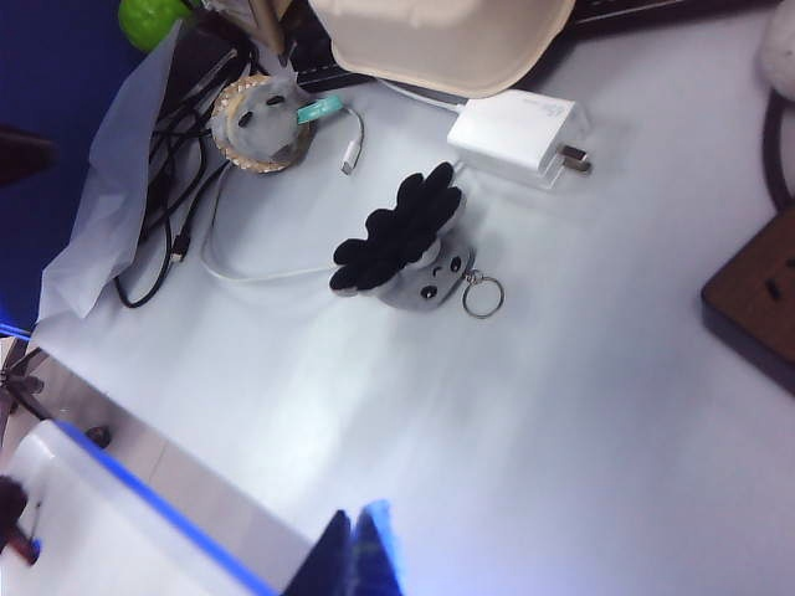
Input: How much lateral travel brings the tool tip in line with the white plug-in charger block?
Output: 6.6cm to the right, roughly.
